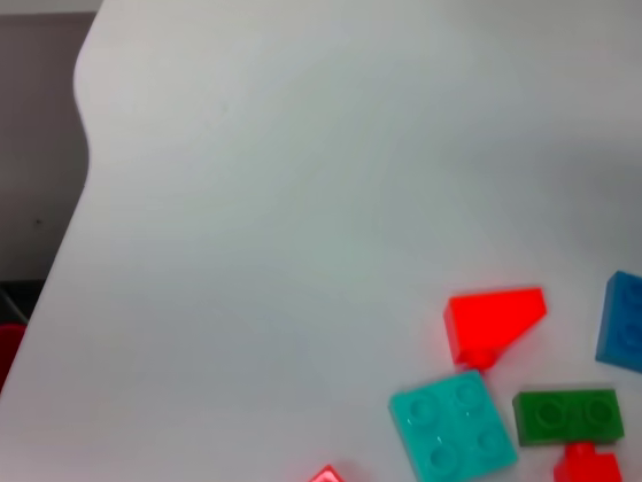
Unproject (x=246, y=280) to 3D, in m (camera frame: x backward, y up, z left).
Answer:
(-0.248, -0.014, 0.027)

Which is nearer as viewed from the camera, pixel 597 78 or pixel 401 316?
pixel 401 316

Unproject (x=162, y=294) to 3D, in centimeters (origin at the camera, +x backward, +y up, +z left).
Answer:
(-24.6, -1.9, 5.5)

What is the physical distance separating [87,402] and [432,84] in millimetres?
178

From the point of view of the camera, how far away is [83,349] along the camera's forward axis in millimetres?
237

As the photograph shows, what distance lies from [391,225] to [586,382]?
0.086 meters

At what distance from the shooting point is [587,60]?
29.0 cm

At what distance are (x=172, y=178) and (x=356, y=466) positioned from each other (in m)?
0.127

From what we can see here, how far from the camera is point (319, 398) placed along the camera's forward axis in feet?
0.746

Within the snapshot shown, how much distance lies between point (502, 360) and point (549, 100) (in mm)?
113

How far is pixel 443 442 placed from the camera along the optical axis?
21.2 centimetres

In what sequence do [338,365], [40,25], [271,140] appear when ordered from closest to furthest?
[338,365] < [271,140] < [40,25]

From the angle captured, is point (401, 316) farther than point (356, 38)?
No

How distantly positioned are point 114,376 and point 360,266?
91 mm

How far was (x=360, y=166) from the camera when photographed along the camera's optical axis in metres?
0.269

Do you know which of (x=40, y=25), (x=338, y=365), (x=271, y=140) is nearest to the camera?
(x=338, y=365)

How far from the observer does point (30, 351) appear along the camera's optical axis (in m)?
0.237

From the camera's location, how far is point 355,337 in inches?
9.33

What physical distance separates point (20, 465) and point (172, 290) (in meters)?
0.071

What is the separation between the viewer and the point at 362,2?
308 millimetres

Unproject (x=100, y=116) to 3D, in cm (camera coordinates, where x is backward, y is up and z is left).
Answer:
(-28.3, 5.0, 8.8)

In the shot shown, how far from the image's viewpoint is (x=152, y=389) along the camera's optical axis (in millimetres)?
230

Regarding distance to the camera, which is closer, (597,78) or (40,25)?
(597,78)
